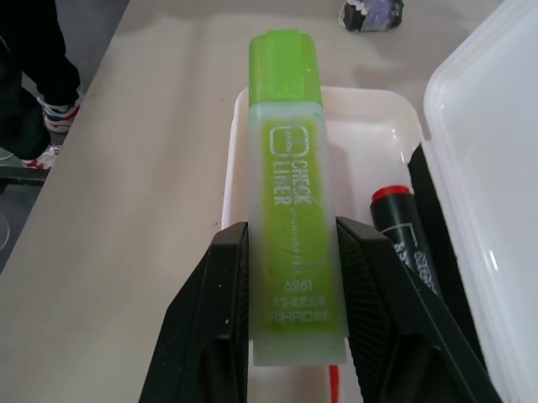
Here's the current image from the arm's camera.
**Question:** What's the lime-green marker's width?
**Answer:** 2.3 centimeters

